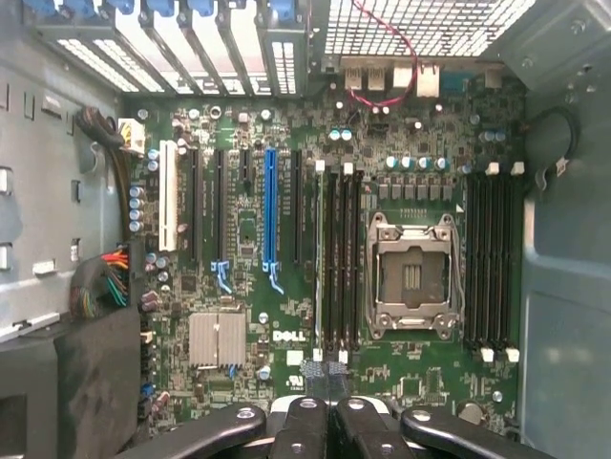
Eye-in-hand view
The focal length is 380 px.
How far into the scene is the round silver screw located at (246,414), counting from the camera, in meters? 0.085 m
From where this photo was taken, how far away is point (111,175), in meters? 0.295 m
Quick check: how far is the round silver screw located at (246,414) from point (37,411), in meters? 0.163 m
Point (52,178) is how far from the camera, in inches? 8.9 in
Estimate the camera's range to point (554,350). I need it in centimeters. 27.2 cm
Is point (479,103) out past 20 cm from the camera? Yep
